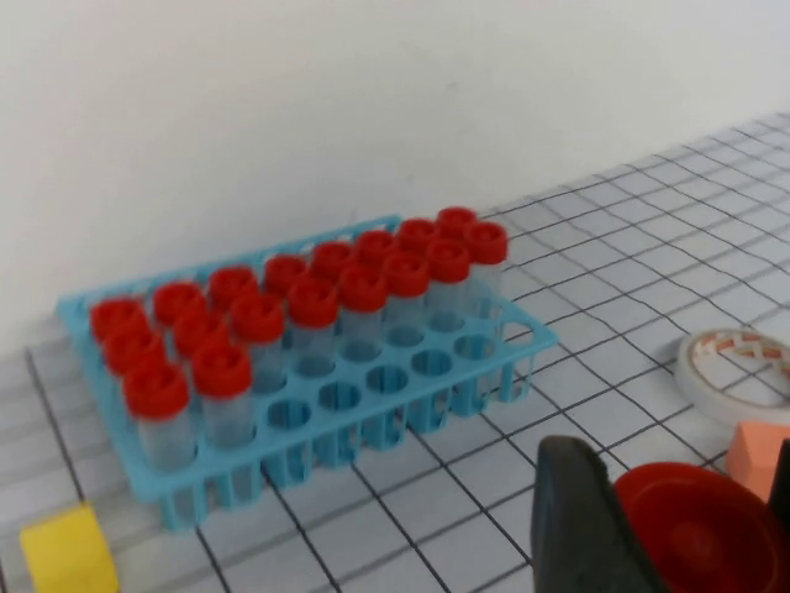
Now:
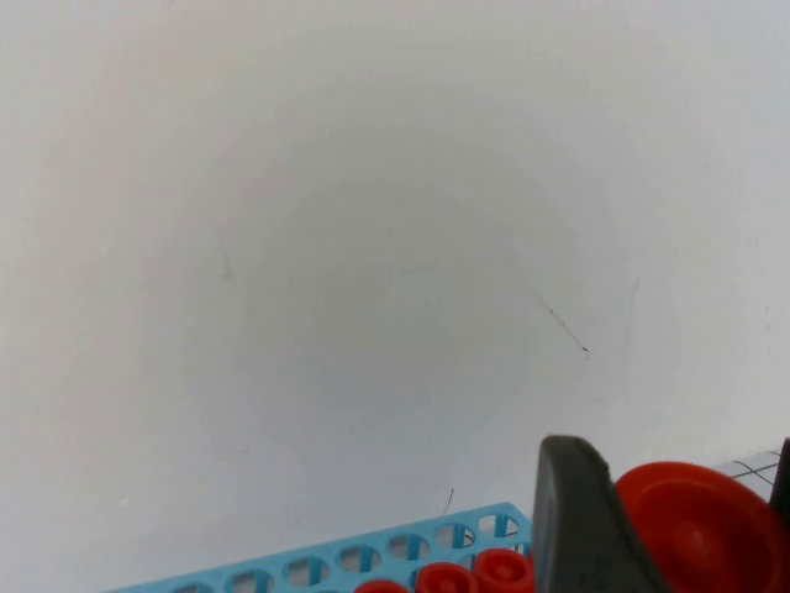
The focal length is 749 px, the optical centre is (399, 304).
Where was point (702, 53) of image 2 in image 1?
out of view
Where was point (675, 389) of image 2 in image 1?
[540, 114]
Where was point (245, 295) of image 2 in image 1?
[141, 46]
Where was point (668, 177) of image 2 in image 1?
out of view
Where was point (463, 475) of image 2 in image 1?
[359, 199]
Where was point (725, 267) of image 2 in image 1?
out of view
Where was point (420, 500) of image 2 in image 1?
[324, 223]
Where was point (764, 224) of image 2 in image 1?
out of view
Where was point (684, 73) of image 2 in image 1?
out of view
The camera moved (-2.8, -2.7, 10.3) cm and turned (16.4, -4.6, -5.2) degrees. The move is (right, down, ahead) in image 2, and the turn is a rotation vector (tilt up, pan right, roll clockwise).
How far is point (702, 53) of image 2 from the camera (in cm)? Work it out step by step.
Match in image 1: out of view, so can't triangulate
Estimated depth ≈ 52.5 cm
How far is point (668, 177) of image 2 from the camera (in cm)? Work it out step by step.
Match in image 1: out of view, so can't triangulate
Estimated depth ≈ 54.5 cm
